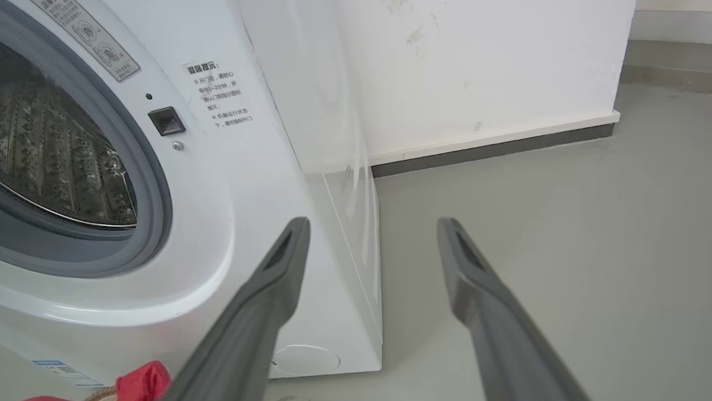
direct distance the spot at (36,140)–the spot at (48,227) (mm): 231
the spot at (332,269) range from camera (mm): 364
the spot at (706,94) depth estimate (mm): 940
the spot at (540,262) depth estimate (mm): 642
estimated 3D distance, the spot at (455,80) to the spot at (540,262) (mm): 490
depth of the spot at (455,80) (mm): 829
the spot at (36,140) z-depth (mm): 580
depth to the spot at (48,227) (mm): 461
